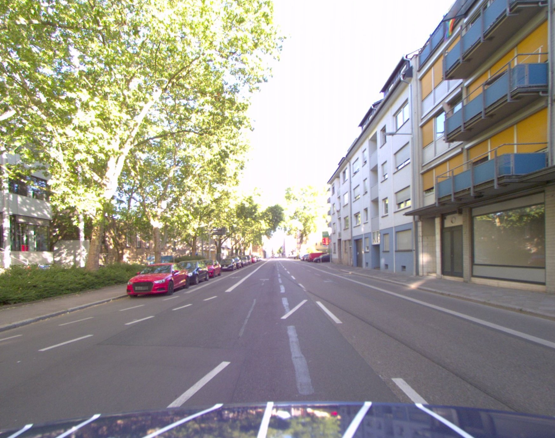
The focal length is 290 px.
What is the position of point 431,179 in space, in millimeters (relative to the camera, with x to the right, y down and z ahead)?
(8484, -2073, 16586)

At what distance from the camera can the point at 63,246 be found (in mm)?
36099

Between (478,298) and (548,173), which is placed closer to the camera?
(548,173)

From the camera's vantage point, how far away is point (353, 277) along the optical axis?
20836mm

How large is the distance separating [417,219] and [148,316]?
15826 millimetres

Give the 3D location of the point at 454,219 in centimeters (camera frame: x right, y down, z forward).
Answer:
(866, 12, 1453)

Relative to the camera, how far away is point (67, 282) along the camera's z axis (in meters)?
12.1

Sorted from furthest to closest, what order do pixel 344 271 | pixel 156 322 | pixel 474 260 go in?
1. pixel 344 271
2. pixel 474 260
3. pixel 156 322

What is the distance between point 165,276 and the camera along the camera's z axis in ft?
40.8

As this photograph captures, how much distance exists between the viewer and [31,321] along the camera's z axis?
767cm

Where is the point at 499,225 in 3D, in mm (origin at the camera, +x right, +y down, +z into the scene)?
(9758, 381, 13038)

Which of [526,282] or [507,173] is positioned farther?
[526,282]

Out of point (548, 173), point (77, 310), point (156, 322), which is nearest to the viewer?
point (156, 322)

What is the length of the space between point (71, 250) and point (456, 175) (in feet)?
136

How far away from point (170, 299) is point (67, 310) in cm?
352

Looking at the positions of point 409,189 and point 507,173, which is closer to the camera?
point 507,173

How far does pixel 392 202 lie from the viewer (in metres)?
21.6

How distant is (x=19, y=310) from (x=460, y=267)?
1796 centimetres

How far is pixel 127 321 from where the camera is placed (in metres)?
7.79

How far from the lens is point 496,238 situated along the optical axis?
13.0 metres

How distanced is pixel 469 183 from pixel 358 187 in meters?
20.0

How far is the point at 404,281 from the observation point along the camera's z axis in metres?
15.9

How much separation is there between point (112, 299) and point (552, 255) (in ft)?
52.2
